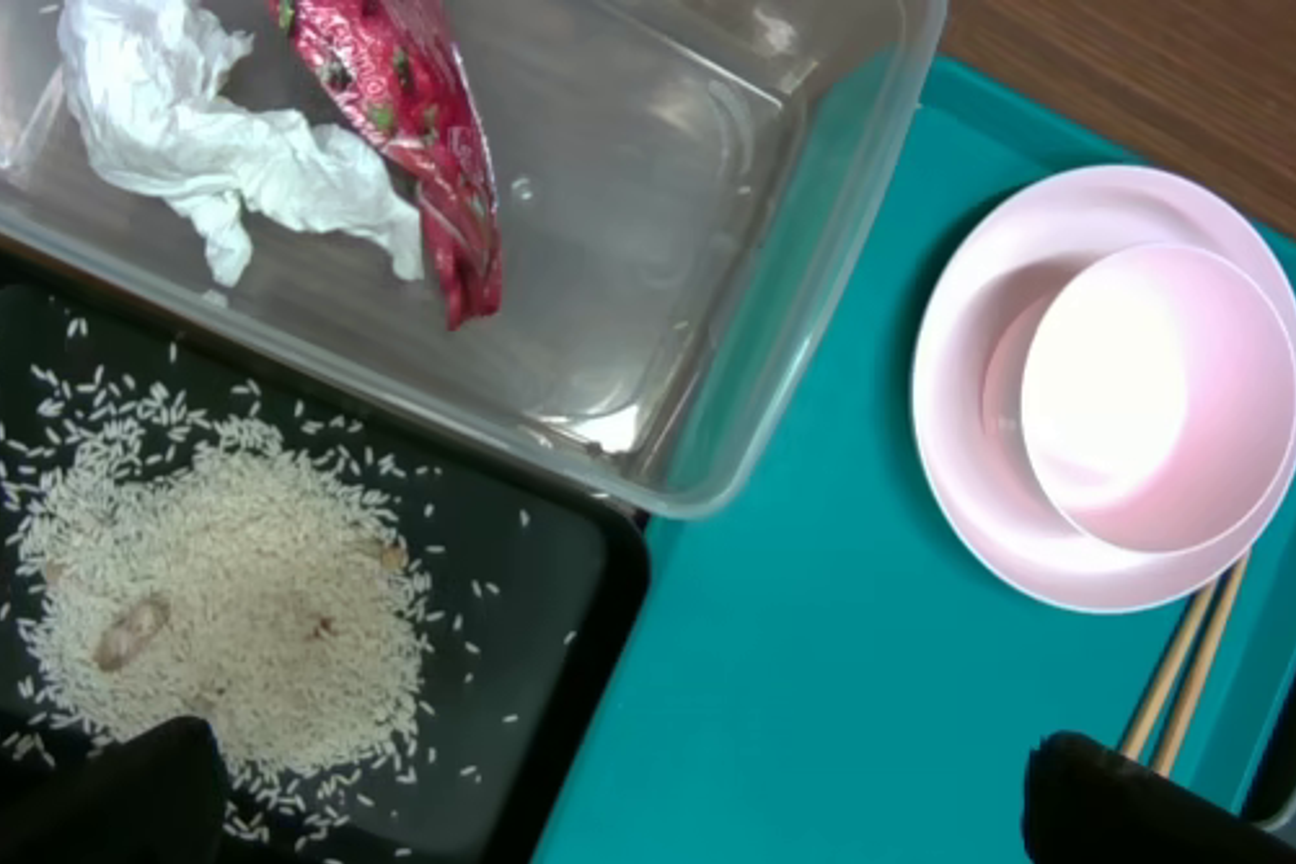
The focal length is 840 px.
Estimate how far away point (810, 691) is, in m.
0.356
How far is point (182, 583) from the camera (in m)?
0.312
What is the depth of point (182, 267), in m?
0.299
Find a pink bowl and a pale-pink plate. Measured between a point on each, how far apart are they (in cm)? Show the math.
Pink bowl: at (1157, 417), depth ~ 36.5 cm
Pale-pink plate: at (1095, 210), depth ~ 35.0 cm
Gap in the image plane ~ 9.3 cm
Depth gap = 36.5 - 35.0 = 1.5 cm
Distance = sqrt(gap in the image plane**2 + depth gap**2) = sqrt(9.3**2 + 1.5**2) = 9.4 cm
